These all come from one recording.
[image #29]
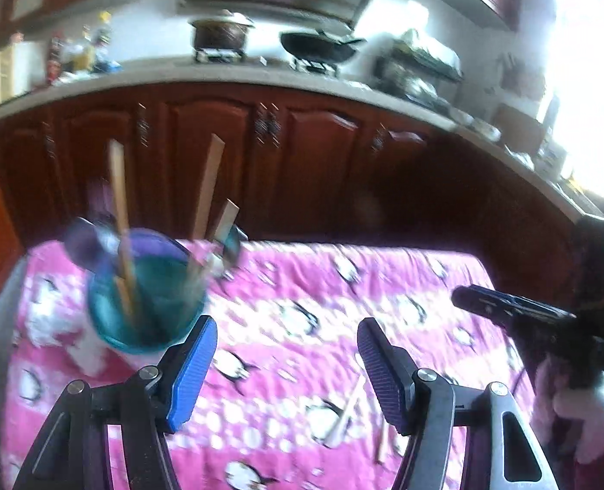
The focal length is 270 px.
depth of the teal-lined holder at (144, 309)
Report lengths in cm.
24.0 centimeters
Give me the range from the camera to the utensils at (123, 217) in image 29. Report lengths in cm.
21.3 centimeters
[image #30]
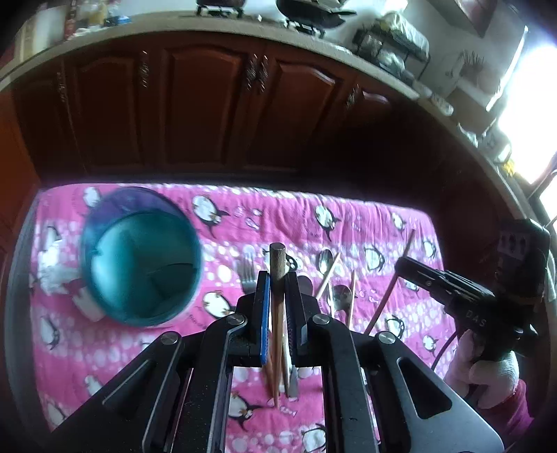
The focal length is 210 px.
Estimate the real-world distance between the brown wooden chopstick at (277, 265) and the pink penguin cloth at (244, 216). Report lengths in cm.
20.2 centimeters
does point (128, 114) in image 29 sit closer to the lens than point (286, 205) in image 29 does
yes
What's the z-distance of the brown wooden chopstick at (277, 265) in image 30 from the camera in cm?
12.1 centimeters
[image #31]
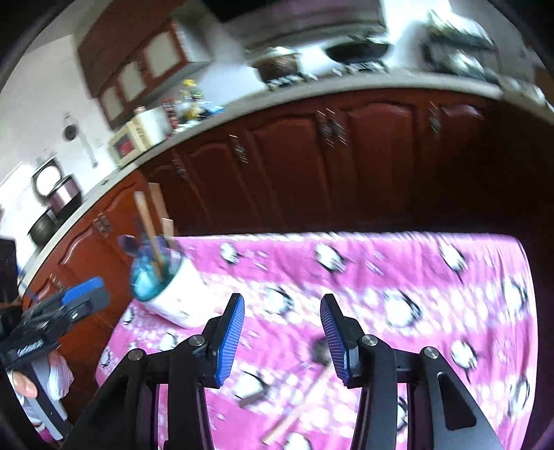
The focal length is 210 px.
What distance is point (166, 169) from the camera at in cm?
107.9 centimeters
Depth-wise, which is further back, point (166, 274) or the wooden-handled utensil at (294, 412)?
point (166, 274)
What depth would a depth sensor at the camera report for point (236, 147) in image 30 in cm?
91.5 centimeters
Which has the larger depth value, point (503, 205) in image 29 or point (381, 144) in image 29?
point (381, 144) in image 29
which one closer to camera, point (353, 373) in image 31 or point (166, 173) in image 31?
point (353, 373) in image 31
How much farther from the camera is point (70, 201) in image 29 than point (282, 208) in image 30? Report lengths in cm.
41.8 centimeters
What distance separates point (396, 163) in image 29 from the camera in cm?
103.4 centimeters
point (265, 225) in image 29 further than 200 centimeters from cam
no
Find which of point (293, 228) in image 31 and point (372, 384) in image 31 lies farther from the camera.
point (293, 228) in image 31
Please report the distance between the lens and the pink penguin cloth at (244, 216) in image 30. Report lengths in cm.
31.3 centimeters
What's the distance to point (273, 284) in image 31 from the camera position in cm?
35.4 centimeters
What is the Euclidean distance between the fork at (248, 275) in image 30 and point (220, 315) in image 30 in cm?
7.2 centimeters
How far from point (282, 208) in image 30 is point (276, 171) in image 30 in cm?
80.8 centimeters
